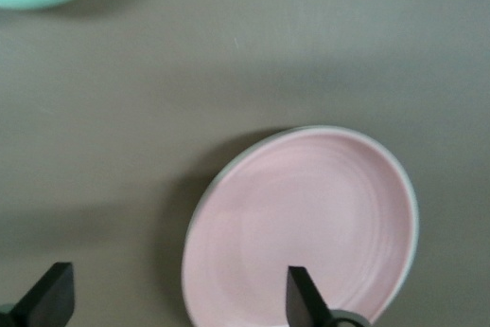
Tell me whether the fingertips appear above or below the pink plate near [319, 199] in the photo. below
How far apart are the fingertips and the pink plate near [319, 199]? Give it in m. 0.163
